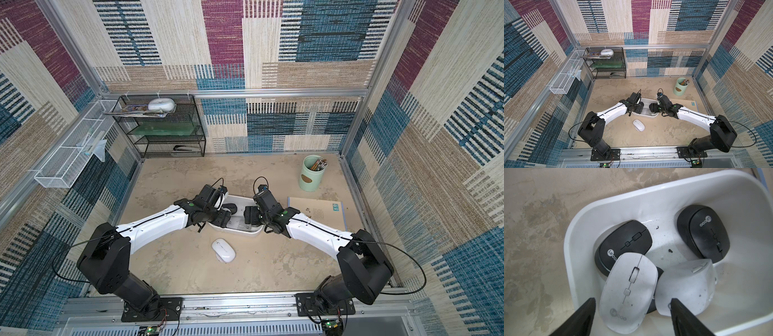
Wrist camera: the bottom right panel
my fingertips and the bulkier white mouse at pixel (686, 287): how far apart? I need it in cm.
6.5
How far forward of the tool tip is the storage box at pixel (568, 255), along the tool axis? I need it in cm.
2.1
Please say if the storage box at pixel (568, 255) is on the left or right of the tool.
left
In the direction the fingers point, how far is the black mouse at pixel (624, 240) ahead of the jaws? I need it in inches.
2.6
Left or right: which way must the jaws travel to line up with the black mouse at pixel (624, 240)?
left
